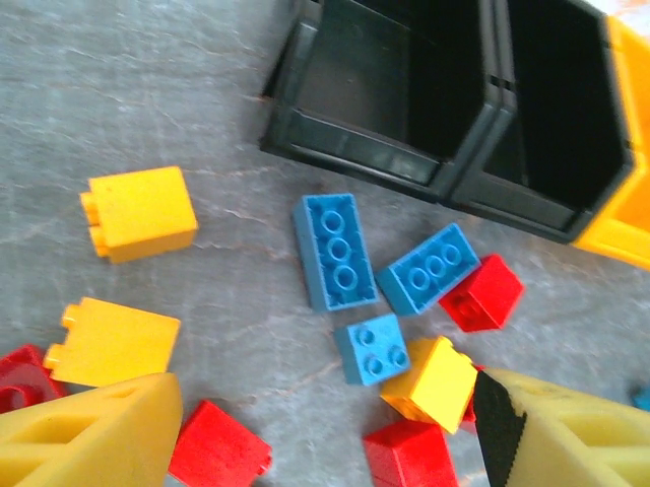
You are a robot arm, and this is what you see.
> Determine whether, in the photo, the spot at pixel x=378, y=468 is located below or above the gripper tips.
below
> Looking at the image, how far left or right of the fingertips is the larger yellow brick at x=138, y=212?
left by 8.2 centimeters
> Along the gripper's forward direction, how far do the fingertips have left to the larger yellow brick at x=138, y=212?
9.3 centimeters
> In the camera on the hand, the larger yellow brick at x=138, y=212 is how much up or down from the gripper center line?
up by 0.9 centimeters
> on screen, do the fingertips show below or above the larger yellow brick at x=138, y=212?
below
